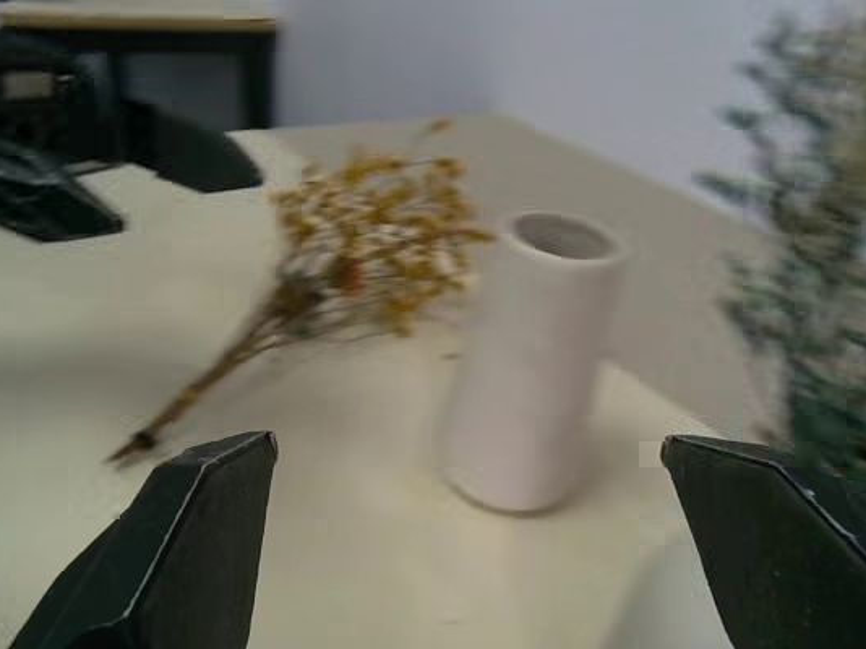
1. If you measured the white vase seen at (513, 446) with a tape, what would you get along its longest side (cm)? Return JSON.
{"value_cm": 14.8}
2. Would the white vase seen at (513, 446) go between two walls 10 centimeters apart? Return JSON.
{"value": true}
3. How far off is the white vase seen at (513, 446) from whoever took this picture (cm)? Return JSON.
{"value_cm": 31.4}
